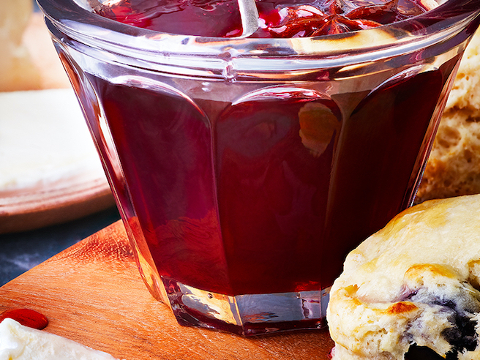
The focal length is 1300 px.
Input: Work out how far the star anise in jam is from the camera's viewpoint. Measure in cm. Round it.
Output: 26
